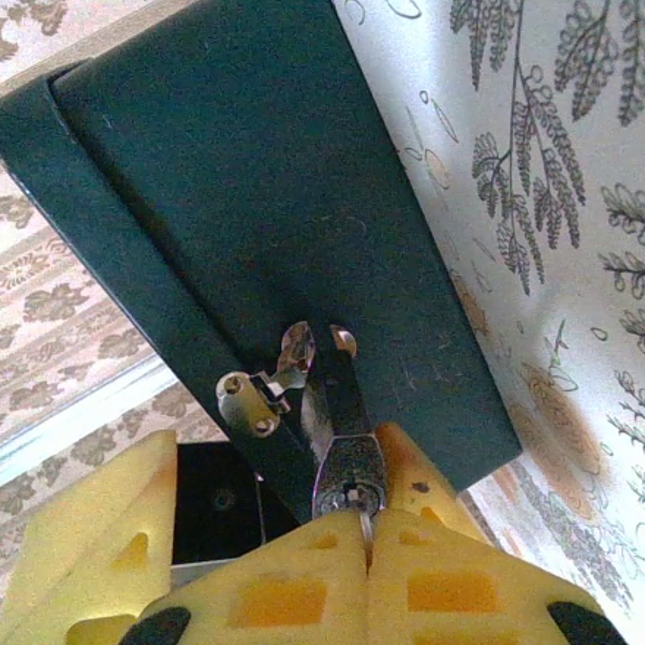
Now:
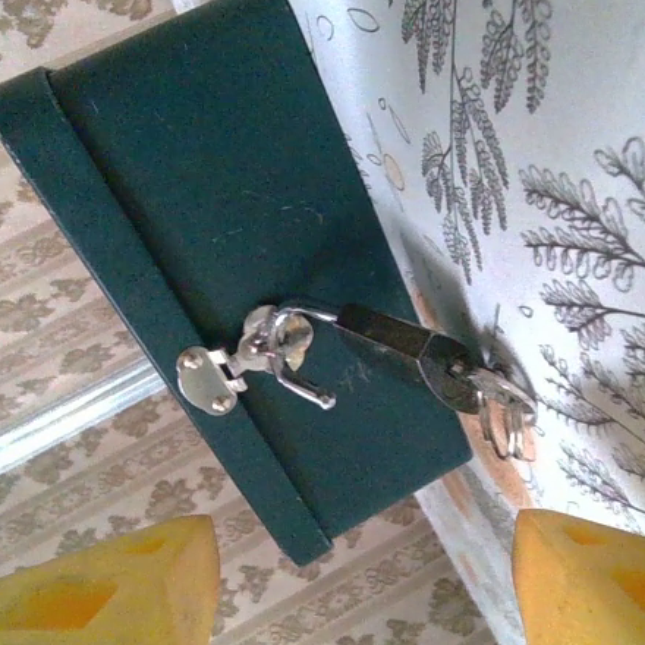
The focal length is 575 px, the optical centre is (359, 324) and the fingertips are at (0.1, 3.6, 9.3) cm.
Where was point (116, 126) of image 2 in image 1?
[130, 140]
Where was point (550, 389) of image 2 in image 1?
[625, 414]
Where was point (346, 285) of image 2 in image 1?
[389, 292]
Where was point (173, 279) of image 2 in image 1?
[204, 300]
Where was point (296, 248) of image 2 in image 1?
[335, 258]
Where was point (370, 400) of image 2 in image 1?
[418, 405]
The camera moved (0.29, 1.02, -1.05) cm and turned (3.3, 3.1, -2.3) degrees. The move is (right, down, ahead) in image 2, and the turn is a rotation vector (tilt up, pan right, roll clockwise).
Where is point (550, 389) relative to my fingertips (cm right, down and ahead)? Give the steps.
In image 1: (625, 414)
Lens distortion: small
With the camera's turn undone = (625, 414) rotated by (-3.3, -3.1, 2.3) degrees = (586, 456)
Shift in y = 456 - 389 = 67 px
Pixels from centre = 456 - 324 = 132 px
Depth = (focal length × move down - pixels from centre × move ahead) / shift = (575 × 1.02 - 132 × (-1.05)) / 67 = (586.5 - (-138.6)) / 67 = 725.1 / 67 = 10.8 cm
Right of the camera = (x - centre x) × depth / focal length = (550 - 359) × 10.8 / 575 = 3.6 cm
Down from the camera = (y - centre y) × depth / focal length = (389 - 324) × 10.8 / 575 = 1.2 cm
From the fingertips = (right, down, depth) - fingertips = (3.6, 1.2, 10.8) - (0.1, 3.6, 9.3) = (3.5, -2.4, 1.5) cm
Between the fingers? no
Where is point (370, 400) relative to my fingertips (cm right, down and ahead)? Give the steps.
In image 1: (418, 405)
Lens distortion: small
With the camera's turn undone = (418, 405) rotated by (-3.3, -3.1, 2.3) degrees = (383, 440)
Shift in y = 440 - 400 = 40 px
Pixels from centre = 440 - 324 = 116 px
Depth = (focal length × move down - pixels from centre × move ahead) / shift = (575 × 1.02 - 116 × (-1.05)) / 40 = (586.5 - (-121.8)) / 40 = 708.3 / 40 = 17.7 cm
Right of the camera = (x - centre x) × depth / focal length = (370 - 359) × 17.7 / 575 = 0.3 cm
Down from the camera = (y - centre y) × depth / focal length = (400 - 324) × 17.7 / 575 = 2.3 cm
From the fingertips = (right, down, depth) - fingertips = (0.3, 2.3, 17.7) - (0.1, 3.6, 9.3) = (0.2, -1.3, 8.4) cm
Between the fingers? no
